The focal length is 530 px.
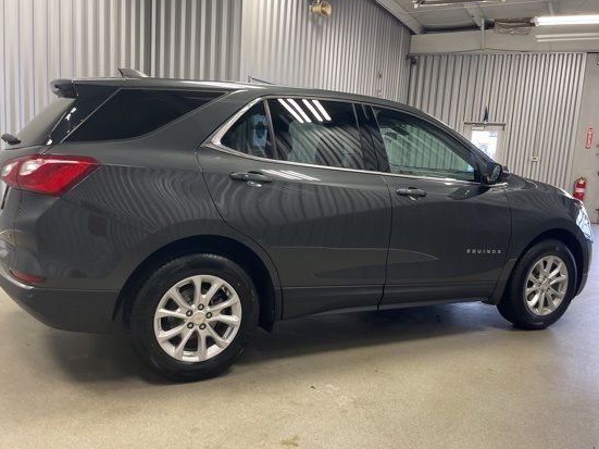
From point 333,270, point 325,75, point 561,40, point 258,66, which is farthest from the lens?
point 561,40

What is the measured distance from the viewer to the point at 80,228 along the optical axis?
2.37m

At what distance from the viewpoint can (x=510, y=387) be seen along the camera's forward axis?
9.54ft

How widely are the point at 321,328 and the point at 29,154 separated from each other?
7.09 feet

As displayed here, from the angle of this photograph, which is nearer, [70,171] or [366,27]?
[70,171]

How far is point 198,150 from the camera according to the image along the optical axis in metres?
2.62

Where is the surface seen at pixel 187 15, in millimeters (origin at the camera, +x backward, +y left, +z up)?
(-7076, 1474, 2746)

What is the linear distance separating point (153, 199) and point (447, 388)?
183 centimetres

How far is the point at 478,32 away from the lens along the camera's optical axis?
1294cm

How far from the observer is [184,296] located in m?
2.63

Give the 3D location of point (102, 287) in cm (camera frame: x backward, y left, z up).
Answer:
(-243, 90, -29)

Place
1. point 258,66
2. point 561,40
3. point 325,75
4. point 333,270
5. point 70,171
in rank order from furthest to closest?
point 561,40
point 325,75
point 258,66
point 333,270
point 70,171

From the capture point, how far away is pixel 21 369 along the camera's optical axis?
9.27 feet

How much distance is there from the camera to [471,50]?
13211 millimetres

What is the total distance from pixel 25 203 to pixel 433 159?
2386 mm

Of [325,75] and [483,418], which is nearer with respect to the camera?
[483,418]

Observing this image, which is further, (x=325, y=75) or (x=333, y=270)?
(x=325, y=75)

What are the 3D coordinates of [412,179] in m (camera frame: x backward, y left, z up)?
(-3.23, -0.69, 0.27)

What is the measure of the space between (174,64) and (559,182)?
992 centimetres

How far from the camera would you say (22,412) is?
93.8 inches

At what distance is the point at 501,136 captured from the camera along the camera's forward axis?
13.5 m

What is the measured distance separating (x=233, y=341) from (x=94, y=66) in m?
5.07

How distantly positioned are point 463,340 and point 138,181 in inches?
95.7
